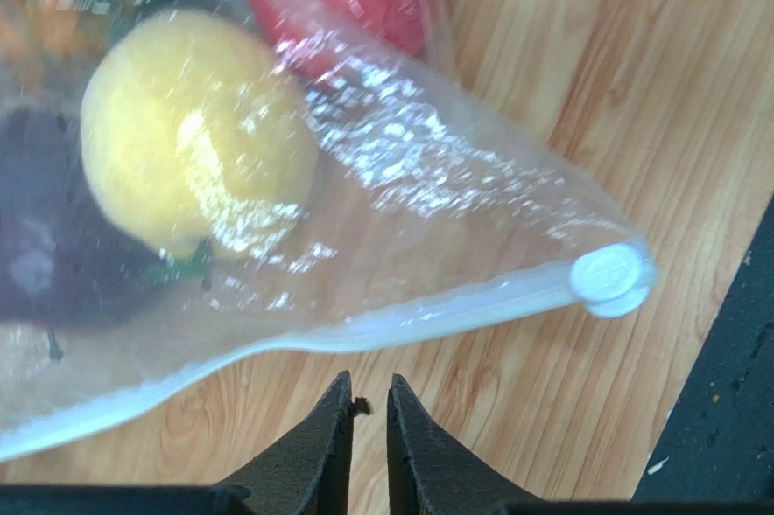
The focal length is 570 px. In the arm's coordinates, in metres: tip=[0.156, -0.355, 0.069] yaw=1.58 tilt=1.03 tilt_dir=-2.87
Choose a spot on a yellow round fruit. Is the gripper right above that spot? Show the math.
Yellow round fruit: at (200, 148)
Where the gripper would land: (436, 386)
Error right in the image ≈ -0.049 m
Error up in the image ≈ 0.068 m
Image right, in the arm's axes = (cos(yaw), sin(yaw)) = (cos(1.58), sin(1.58)) = (-0.009, 1.000)
Image up, in the arm's axes = (-sin(yaw), cos(yaw)) = (-1.000, -0.009)
Move = error right × image right + error up × image up = -0.049 × (-0.009, 1.000) + 0.068 × (-1.000, -0.009) = (-0.068, -0.050) m
Goal = tip + move = (0.156, -0.355) + (-0.068, -0.050) = (0.088, -0.405) m
Distance to move = √((-0.068)² + (-0.050)²) = 0.084 m
Lined up (within 0.02 m)? 0.084 ≥ 0.02, so no
